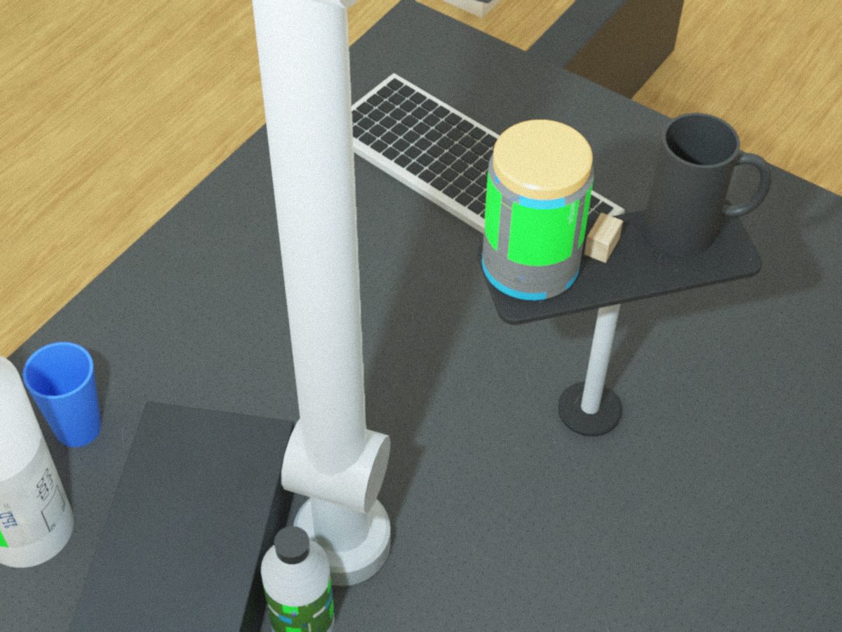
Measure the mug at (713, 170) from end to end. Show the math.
Physical size: about 12.3 cm
Opposite edges: (696, 253), (724, 121)
Size in pixels = sqrt((724 - 696)^2 + (253 - 121)^2) = 135 px
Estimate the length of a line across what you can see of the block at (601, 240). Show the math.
Physical size: about 4.0 cm
Opposite edges: (595, 258), (611, 216)
Size in pixels = sqrt((611 - 595)^2 + (258 - 216)^2) = 45 px
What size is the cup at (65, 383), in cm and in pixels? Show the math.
Physical size: about 10.9 cm
Opposite edges: (44, 347), (96, 436)
Size in pixels = sqrt((96 - 44)^2 + (436 - 347)^2) = 103 px
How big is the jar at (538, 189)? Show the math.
Physical size: about 15.8 cm
Opposite edges: (521, 298), (549, 121)
Size in pixels = sqrt((549 - 521)^2 + (298 - 121)^2) = 179 px
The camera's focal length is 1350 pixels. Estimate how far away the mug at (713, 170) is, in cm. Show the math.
Depth = focal length * physical size / size in pixels = 1350 * 12.3 / 135 = 123.0 cm
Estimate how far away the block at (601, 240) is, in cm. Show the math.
Depth = focal length * physical size / size in pixels = 1350 * 4.0 / 45 = 120.0 cm
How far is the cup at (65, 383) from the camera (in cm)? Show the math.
Depth = focal length * physical size / size in pixels = 1350 * 10.9 / 103 = 142.9 cm
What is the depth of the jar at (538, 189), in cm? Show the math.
Depth = focal length * physical size / size in pixels = 1350 * 15.8 / 179 = 119.2 cm
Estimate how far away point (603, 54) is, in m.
2.473
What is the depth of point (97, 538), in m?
1.318
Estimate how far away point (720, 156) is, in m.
1.188
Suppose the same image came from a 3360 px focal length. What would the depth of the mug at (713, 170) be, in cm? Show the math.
Depth = focal length * physical size / size in pixels = 3360 * 12.3 / 135 = 306.1 cm
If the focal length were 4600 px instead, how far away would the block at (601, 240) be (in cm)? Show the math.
Depth = focal length * physical size / size in pixels = 4600 * 4.0 / 45 = 408.9 cm
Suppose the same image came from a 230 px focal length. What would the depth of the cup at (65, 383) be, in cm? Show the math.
Depth = focal length * physical size / size in pixels = 230 * 10.9 / 103 = 24.3 cm
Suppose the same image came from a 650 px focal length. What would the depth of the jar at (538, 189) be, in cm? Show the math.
Depth = focal length * physical size / size in pixels = 650 * 15.8 / 179 = 57.4 cm
